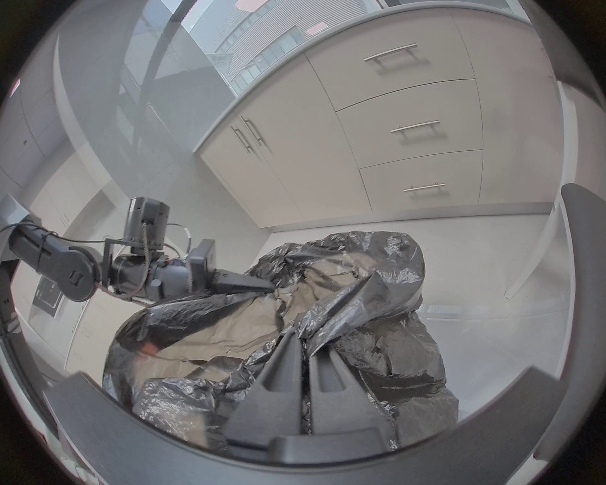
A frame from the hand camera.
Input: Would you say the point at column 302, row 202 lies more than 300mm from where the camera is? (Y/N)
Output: Y
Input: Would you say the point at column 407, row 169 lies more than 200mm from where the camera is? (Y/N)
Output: Y
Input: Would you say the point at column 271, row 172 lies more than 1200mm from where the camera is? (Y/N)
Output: N
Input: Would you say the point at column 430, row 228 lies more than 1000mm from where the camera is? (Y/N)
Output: N
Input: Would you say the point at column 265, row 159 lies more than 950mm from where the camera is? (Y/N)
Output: N
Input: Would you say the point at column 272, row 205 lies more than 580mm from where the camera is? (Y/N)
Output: Y
